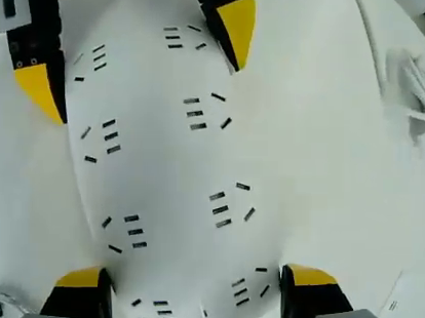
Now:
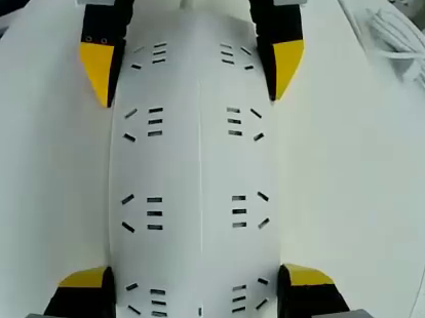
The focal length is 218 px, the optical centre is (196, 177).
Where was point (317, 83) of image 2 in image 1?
[292, 113]
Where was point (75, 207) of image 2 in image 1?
[11, 169]
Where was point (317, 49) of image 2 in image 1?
[314, 73]
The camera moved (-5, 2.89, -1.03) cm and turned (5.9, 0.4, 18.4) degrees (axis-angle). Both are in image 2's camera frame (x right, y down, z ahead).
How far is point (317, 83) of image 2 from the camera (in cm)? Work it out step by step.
In image 1: (292, 113)
Lens distortion: too large to triangulate
Depth ≈ 14.3 cm
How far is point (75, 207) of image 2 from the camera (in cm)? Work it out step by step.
In image 1: (11, 169)
Lens distortion: too large to triangulate
Depth ≈ 12.0 cm
